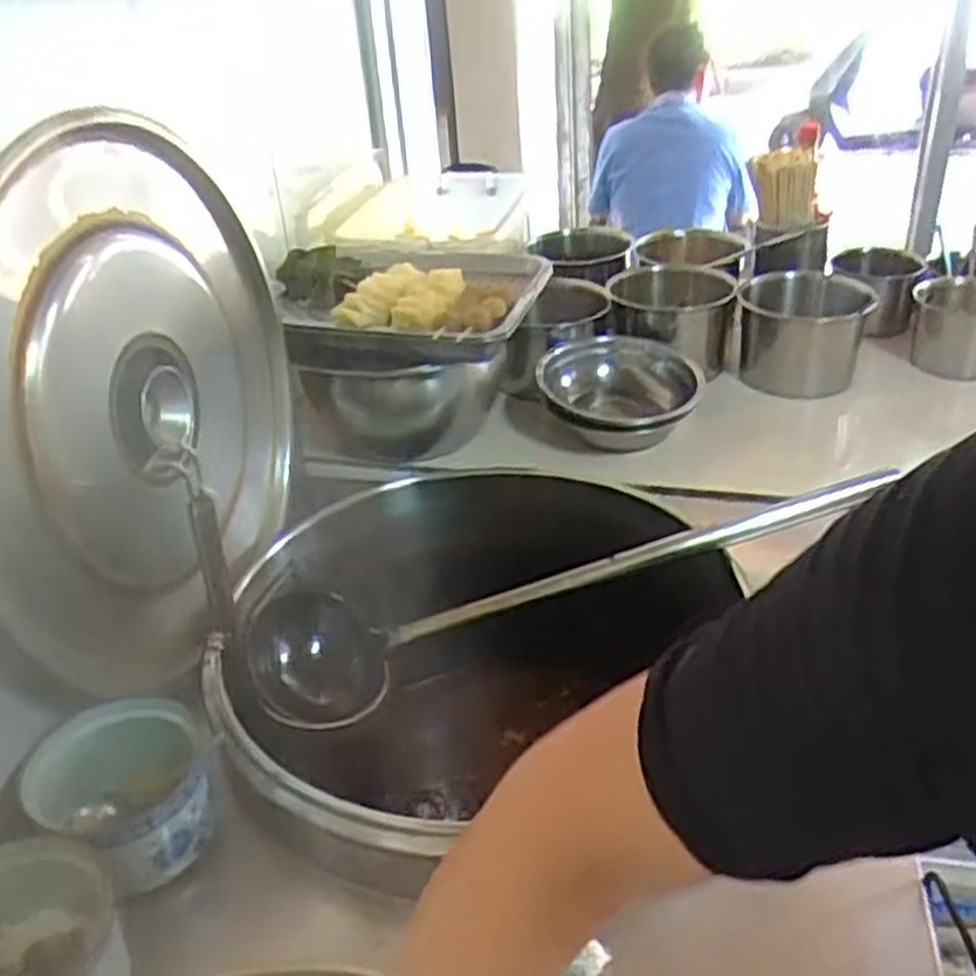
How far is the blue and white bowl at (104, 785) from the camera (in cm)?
66.8
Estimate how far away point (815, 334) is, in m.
1.29
